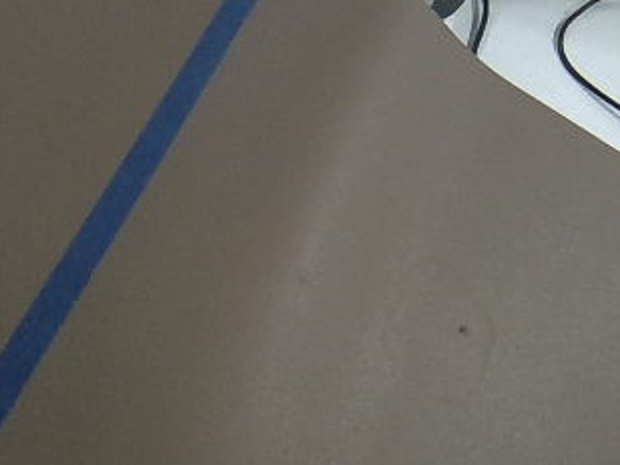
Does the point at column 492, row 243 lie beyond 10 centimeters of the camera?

Yep

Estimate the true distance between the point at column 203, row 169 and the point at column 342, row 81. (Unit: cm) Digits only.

7.1

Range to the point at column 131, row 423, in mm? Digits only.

254

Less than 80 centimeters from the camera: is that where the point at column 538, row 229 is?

Yep

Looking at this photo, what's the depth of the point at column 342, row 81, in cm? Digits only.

34.4

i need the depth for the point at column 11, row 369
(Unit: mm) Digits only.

248

